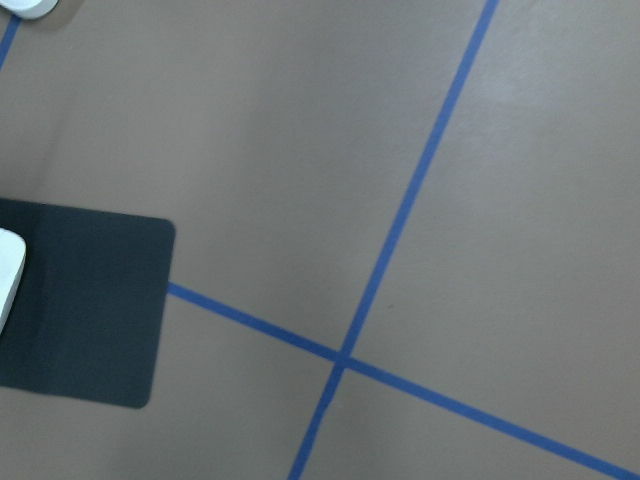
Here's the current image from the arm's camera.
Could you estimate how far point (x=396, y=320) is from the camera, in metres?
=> 0.400
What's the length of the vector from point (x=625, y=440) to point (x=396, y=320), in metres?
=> 0.214
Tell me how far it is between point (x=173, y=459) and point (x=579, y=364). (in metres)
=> 0.358
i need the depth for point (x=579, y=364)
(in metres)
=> 0.389
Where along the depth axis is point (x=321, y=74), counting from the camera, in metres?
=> 0.418
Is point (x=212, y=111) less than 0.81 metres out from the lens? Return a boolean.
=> True
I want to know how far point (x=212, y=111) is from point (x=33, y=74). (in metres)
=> 0.176
